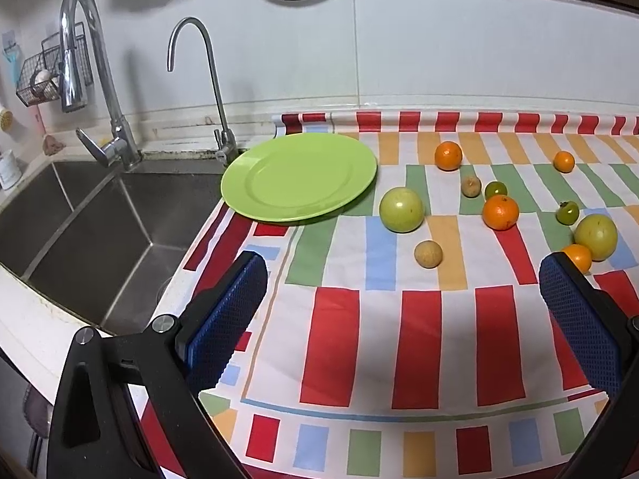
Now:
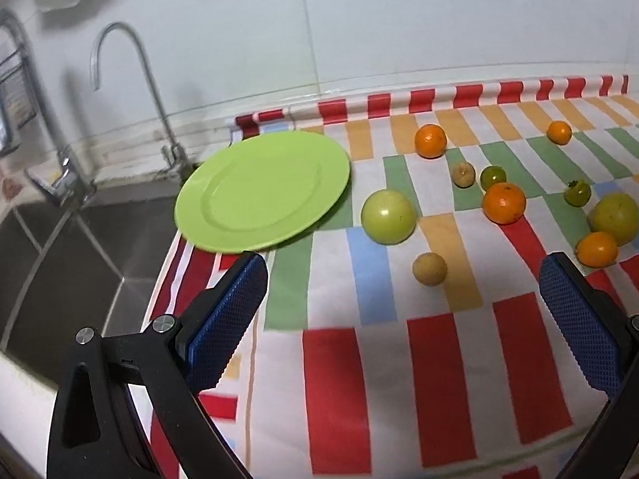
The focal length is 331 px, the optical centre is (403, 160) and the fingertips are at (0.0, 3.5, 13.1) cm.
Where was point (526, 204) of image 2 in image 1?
[519, 215]
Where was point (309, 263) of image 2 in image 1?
[331, 238]
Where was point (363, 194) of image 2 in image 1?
[384, 190]
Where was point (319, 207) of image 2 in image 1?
[345, 196]
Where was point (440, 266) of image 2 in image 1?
[437, 254]
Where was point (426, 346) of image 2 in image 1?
[415, 312]
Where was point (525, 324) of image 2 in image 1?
[500, 309]
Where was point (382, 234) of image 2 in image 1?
[394, 223]
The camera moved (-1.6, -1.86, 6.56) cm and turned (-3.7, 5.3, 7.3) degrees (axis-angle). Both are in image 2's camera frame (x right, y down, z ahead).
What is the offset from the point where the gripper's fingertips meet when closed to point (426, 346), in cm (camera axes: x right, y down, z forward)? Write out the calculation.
In image 1: (415, 312)
Lens distortion: too large to triangulate
Depth by eye ~ 21.2 cm
Right of the camera ~ 1.7 cm
Down from the camera ~ 13.4 cm
Offset = (right, down, depth) - fingertips = (1.7, 13.4, 21.2) - (0.0, 3.5, 13.1) = (1.7, 9.9, 8.1) cm
Between the fingers? no
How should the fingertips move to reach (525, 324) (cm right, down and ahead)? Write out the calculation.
In image 1: (500, 309)
Lens distortion: too large to triangulate
Depth by eye ~ 21.7 cm
Right of the camera ~ 9.3 cm
Down from the camera ~ 12.5 cm
Offset = (right, down, depth) - fingertips = (9.3, 12.5, 21.7) - (0.0, 3.5, 13.1) = (9.3, 9.0, 8.6) cm
Between the fingers? no
